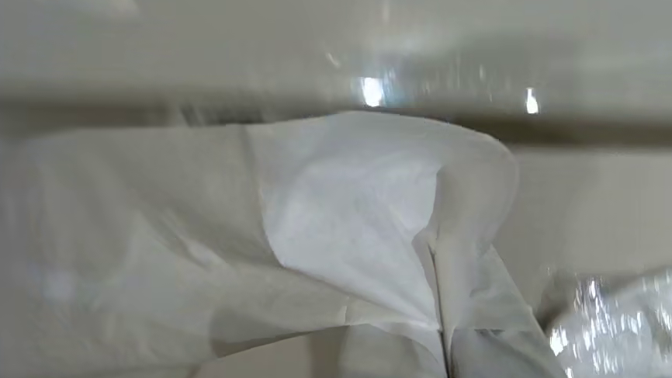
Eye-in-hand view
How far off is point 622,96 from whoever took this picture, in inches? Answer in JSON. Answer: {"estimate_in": 16.5}
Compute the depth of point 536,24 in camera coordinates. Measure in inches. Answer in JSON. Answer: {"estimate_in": 15.3}
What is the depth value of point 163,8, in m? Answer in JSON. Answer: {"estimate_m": 0.332}
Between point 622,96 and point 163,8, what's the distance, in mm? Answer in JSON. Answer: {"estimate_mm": 365}
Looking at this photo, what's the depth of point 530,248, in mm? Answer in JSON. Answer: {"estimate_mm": 416}
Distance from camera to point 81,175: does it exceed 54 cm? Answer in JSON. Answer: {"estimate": false}
